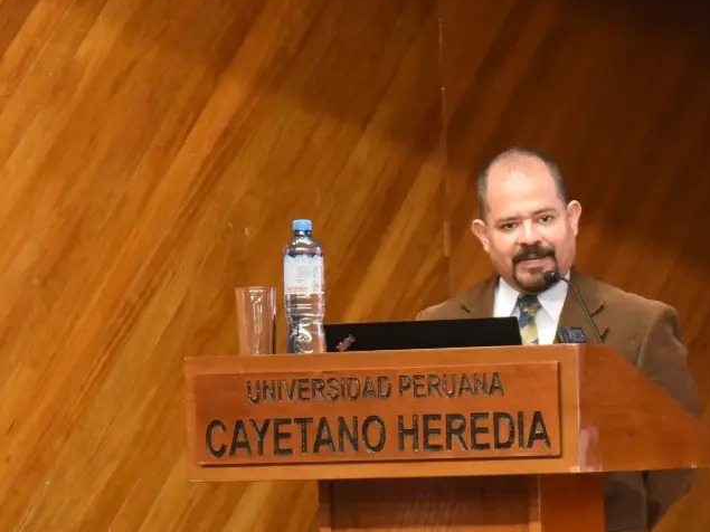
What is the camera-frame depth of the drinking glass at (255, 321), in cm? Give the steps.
Opposite edges: (255, 286), (255, 356)
Real size across the line of sight ≈ 11.4 cm
Size in the image = 356 − 286 = 70 px
Focal length ≈ 4160 px
Depth = focal length × real size / size in the image = 4160 × 11.4 / 70 = 677.5 cm
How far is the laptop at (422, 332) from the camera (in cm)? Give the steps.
Opposite edges: (325, 337), (519, 331)
Real size across the line of sight ≈ 30.5 cm
Size in the image = √((519 − 325)² + (337 − 331)²) = 194 px
Depth = focal length × real size / size in the image = 4160 × 30.5 / 194 = 654.0 cm
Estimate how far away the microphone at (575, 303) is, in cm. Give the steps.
Opposite edges: (575, 269), (575, 343)
Real size across the line of sight ≈ 12.9 cm
Size in the image = 343 − 269 = 74 px
Depth = focal length × real size / size in the image = 4160 × 12.9 / 74 = 725.2 cm
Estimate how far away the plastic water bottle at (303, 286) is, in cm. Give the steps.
Opposite edges: (303, 218), (304, 353)
Real size across the line of sight ≈ 22.1 cm
Size in the image = √((304 − 303)² + (353 − 218)²) = 135 px
Depth = focal length × real size / size in the image = 4160 × 22.1 / 135 = 681.0 cm
